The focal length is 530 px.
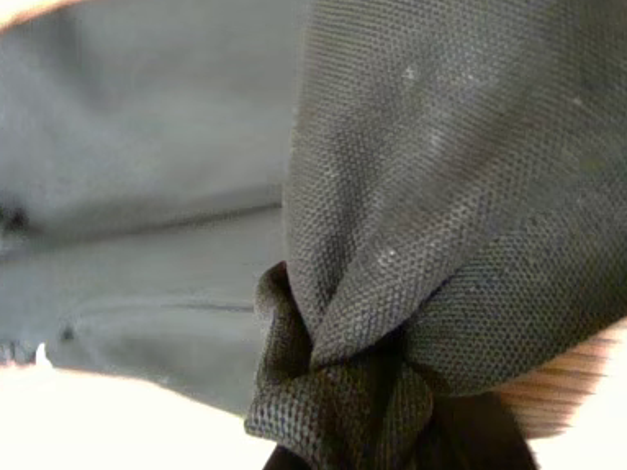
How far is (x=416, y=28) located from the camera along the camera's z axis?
12.5cm

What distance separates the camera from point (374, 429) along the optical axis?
0.08 meters

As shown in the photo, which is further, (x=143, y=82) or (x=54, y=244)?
(x=54, y=244)

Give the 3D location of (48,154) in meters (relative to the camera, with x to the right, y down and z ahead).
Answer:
(-0.126, -0.039, 0.265)

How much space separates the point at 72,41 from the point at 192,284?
115 millimetres

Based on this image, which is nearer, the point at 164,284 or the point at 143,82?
the point at 143,82

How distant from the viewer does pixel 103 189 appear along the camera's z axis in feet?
0.83

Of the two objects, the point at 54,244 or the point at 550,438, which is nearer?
the point at 550,438

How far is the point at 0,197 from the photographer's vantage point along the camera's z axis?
29.8 cm

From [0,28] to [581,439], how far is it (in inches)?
11.68

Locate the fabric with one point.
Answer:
(503, 166)

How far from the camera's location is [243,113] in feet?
0.66

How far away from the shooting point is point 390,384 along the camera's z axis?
9.0cm

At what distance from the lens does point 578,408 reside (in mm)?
166

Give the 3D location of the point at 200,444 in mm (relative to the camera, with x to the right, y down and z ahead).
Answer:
(-59, 111, 294)

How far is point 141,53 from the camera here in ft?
0.71

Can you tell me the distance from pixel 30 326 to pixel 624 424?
297 mm

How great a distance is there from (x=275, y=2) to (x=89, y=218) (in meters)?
0.15
